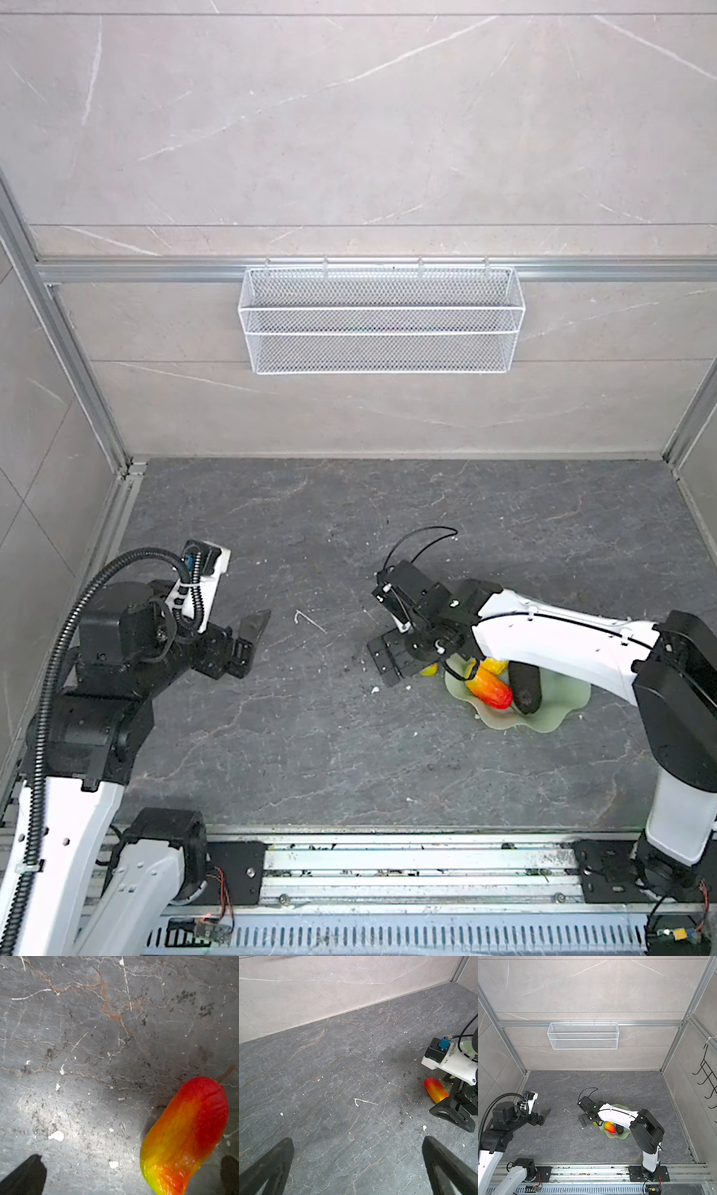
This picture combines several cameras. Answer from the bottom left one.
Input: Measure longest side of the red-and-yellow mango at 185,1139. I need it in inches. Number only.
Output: 3.9
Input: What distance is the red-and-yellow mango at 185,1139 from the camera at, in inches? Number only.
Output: 4.7
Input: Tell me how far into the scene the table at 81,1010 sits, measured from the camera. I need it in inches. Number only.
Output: 5.6
